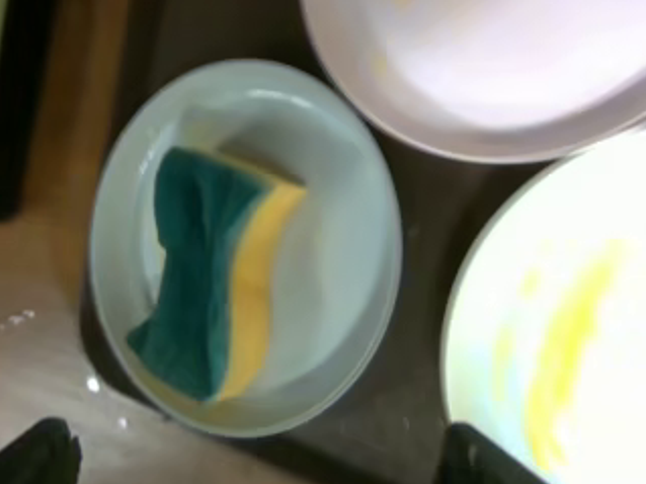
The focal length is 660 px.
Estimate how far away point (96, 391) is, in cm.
41.5
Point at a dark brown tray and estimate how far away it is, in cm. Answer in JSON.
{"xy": [213, 3], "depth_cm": 38.3}
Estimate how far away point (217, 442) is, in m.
0.361
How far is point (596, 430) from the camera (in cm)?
25.8
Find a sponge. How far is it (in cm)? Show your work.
Position in the image: (223, 203)
Edge pixels: (182, 394), (235, 161)
Apparent size = sqrt((235 - 182)^2 + (394 - 161)^2) = 239 px
Actual size ≈ 11.9 cm
Distance = focal length * actual size / apparent size = 660 * 11.9 / 239 = 32.9 cm
